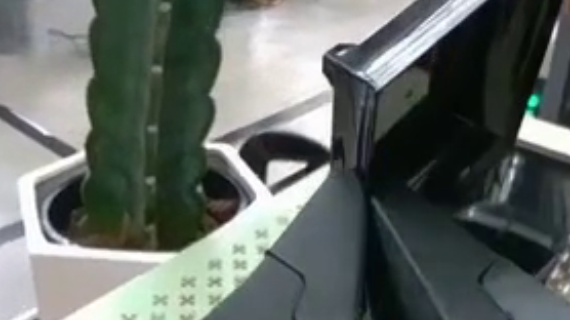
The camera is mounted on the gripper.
Prompt: Please compare the spot at (x=306, y=261) and the tilted plate at (x=470, y=48) and say which is nearer to the camera.
Response: The spot at (x=306, y=261).

Prompt: Is the spot at (x=5, y=11) or is the spot at (x=189, y=52) the farther one from the camera?
Response: The spot at (x=5, y=11).

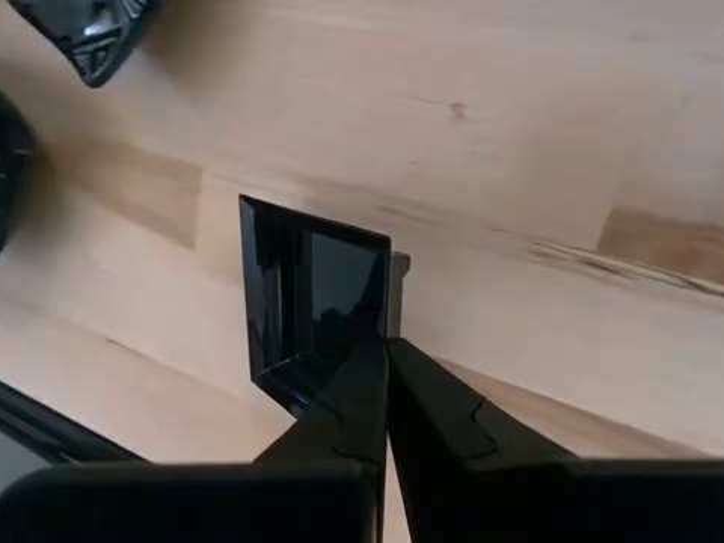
Prompt: Is the square plate at (x=312, y=309) or is the spot at (x=230, y=388) the farther one from the camera?
Response: The spot at (x=230, y=388).

